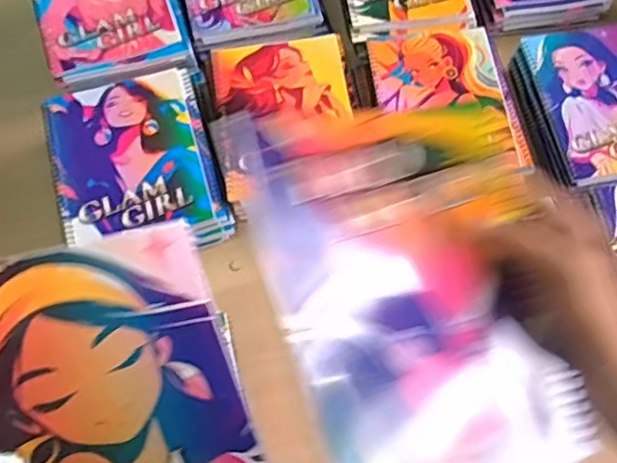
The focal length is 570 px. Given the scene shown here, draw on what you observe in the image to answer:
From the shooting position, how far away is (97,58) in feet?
2.35

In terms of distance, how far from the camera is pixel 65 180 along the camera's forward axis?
25.49 inches

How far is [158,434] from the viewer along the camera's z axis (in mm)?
328

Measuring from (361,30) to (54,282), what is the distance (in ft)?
1.67

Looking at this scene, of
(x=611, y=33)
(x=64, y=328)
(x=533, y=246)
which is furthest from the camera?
(x=611, y=33)

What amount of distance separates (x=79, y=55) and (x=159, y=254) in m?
0.45

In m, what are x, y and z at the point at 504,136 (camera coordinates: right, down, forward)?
(0.227, -0.109, 0.629)

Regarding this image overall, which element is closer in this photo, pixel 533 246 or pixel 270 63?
pixel 533 246

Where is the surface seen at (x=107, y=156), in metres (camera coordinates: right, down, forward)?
(-0.214, -0.080, 0.658)

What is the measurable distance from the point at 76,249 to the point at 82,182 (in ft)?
1.04

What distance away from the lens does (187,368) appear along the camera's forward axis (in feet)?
1.13

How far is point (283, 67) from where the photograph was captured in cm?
68.5

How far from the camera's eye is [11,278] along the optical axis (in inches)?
13.21

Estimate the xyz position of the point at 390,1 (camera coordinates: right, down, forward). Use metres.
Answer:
(0.108, -0.291, 0.724)

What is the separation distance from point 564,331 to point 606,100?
47.6 cm

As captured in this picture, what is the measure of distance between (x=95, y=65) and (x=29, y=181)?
0.16m

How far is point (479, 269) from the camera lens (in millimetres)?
281

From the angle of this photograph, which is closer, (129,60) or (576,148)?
(576,148)

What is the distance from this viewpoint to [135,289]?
355 millimetres

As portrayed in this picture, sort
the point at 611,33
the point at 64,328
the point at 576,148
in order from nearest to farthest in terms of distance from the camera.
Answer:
the point at 64,328 < the point at 576,148 < the point at 611,33

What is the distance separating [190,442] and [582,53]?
0.64 m

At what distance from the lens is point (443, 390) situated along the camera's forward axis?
245 mm

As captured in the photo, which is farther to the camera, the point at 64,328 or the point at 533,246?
the point at 64,328
